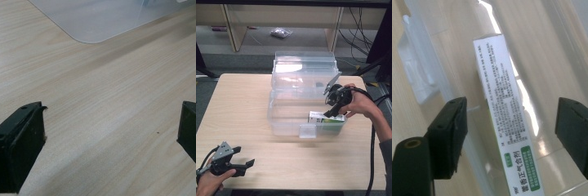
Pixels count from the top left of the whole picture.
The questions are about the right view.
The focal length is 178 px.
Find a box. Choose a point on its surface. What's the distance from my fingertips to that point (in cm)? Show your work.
Where the fingertips would meet: at (509, 108), depth: about 11.2 cm
Box: at (502, 82), depth: about 14.8 cm
Ahead = object depth - fingertip depth = 14.8 - 11.2 = 3.6 cm
Right of the fingertips: about -0.3 cm
Down from the fingertips: about -2.0 cm
Straight-line distance = sqrt(ahead^2 + right^2 + down^2) = sqrt(3.6^2 + (-0.3)^2 + (-2.0)^2) = 4.1 cm
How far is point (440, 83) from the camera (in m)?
0.146
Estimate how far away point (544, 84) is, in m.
0.250
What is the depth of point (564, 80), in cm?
25.2
